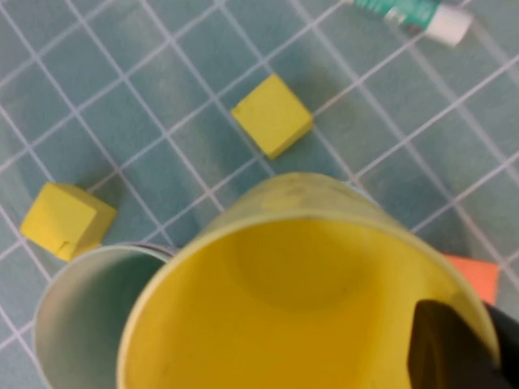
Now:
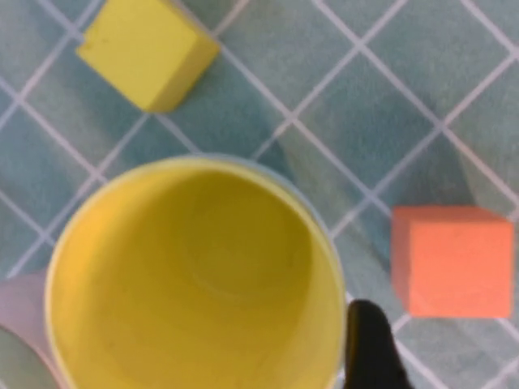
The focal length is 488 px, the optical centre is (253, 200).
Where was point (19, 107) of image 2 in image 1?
[164, 140]
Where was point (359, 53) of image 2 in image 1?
[404, 146]
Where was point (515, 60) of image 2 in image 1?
[504, 168]
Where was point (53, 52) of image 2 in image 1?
[198, 109]
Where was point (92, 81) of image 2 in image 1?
[221, 132]
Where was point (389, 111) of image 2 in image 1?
[420, 186]
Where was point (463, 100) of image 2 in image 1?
[469, 187]
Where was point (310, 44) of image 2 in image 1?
[372, 134]
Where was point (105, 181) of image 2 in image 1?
[213, 201]
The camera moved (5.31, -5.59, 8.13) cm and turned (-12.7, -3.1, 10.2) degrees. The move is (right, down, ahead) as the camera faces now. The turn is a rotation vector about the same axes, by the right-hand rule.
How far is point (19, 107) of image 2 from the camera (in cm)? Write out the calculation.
Match in image 1: (164, 140)
Lens distortion: small
Corrected for the turn = (164, 140) rotated by (12.7, 3.1, -10.2) degrees = (168, 42)
Shift in x = 168 − 19 = 149 px
Pixels from centre = 168 − 253 = -85 px
Depth = (focal length × move right − pixels from centre × move ahead) ÷ shift = (488 × 5.31 − (-85) × 8.13) ÷ 149 = (2591.28 − (-691.05)) ÷ 149 = 3282.33 ÷ 149 = 22.0 cm
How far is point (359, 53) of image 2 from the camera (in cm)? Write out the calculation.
Match in image 1: (404, 146)
Lens distortion: small
Corrected for the turn = (404, 146) rotated by (12.7, 3.1, -10.2) degrees = (420, -1)
Shift in x = 420 − 359 = 61 px
Pixels from centre = 420 − 253 = 167 px
Depth = (focal length × move right − pixels from centre × move ahead) ÷ shift = (488 × 5.31 − 167 × 8.13) ÷ 61 = (2591.28 − 1357.71) ÷ 61 = 1233.57 ÷ 61 = 20.2 cm
